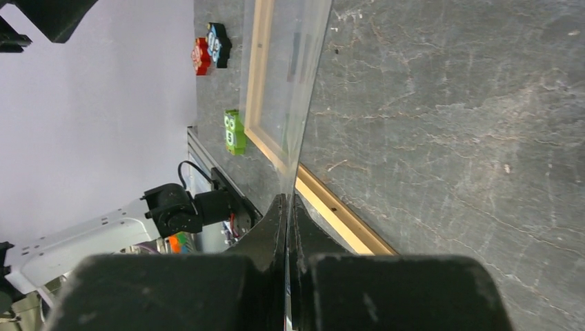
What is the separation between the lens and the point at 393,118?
24.0 centimetres

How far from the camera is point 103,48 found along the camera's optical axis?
627mm

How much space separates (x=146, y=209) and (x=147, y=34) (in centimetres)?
41.0

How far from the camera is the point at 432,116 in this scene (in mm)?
212

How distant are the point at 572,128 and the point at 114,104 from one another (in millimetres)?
779

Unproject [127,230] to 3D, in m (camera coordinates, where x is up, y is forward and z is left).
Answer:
(-0.100, 0.463, 0.255)

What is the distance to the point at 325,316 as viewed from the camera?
0.097 feet

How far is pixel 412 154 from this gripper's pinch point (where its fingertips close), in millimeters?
129

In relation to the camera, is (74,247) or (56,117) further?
(56,117)

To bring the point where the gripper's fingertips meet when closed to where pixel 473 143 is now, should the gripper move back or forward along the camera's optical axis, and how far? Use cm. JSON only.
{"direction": "forward", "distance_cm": 4.2}

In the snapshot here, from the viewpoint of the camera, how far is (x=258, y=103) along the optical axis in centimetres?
42.3

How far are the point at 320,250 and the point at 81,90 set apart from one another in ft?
2.457

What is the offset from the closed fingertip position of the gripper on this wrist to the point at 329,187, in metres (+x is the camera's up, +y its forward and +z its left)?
(-0.006, 0.176, -0.043)

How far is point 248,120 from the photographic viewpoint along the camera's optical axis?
1.440 feet

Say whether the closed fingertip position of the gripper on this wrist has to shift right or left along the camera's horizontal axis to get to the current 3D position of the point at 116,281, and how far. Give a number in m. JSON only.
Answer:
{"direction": "left", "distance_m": 0.017}

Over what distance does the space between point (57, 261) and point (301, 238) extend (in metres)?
0.492

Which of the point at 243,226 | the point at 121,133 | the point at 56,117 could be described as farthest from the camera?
the point at 121,133

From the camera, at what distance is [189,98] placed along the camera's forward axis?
77.4 cm

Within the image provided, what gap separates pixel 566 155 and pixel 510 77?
5.1 centimetres

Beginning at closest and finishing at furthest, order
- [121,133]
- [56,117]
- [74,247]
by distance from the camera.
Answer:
[74,247] < [56,117] < [121,133]

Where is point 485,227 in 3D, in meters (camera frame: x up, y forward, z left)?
(-0.040, 0.194, -0.127)

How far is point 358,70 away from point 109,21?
59.7 centimetres

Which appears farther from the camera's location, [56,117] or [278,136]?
[56,117]

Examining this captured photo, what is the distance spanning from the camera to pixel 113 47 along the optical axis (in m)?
0.635

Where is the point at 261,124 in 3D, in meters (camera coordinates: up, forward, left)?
(0.061, 0.432, 0.042)

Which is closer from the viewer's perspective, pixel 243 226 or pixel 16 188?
pixel 243 226

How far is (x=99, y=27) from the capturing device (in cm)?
60.8
